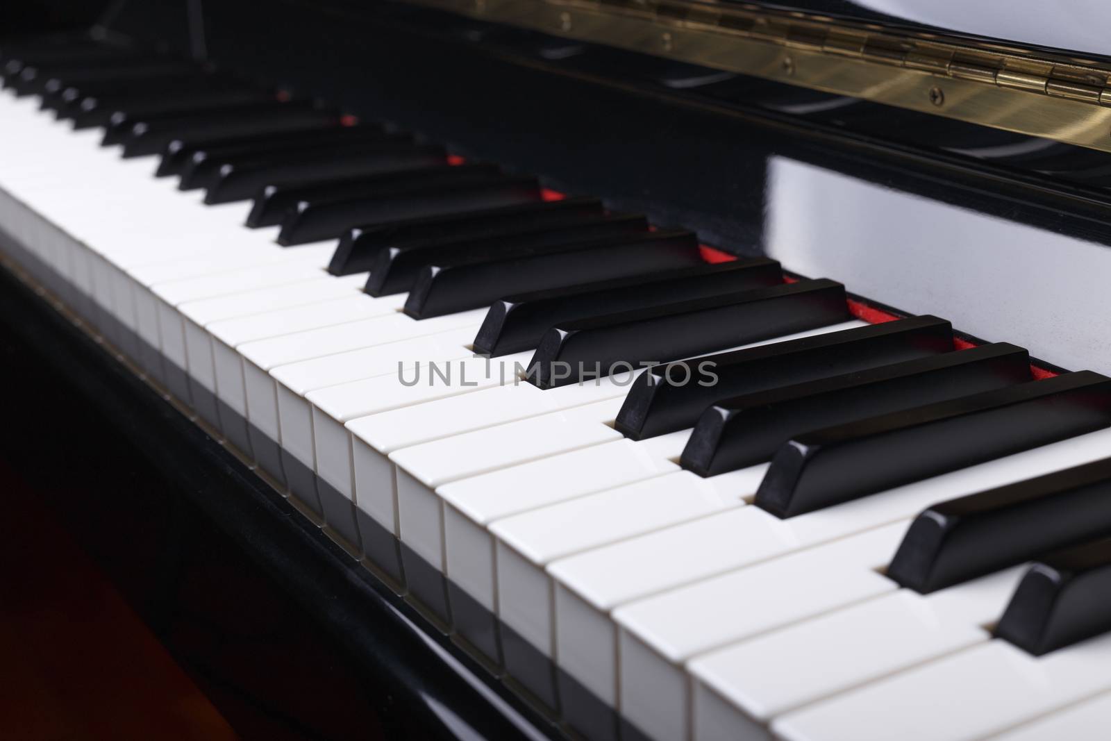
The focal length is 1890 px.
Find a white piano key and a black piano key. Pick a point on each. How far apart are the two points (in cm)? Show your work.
White piano key: at (589, 535), depth ≈ 37.5 cm
Black piano key: at (838, 405), depth ≈ 41.6 cm
Gap in the image plane ≈ 6.1 cm
Depth gap = 41.6 - 37.5 = 4.1 cm
Distance = √(gap in the image plane² + depth gap²) = √(6.1² + 4.1²) = 7.3 cm
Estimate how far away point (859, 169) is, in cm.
49.5
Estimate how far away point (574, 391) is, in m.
0.446
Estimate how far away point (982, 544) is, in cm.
36.2
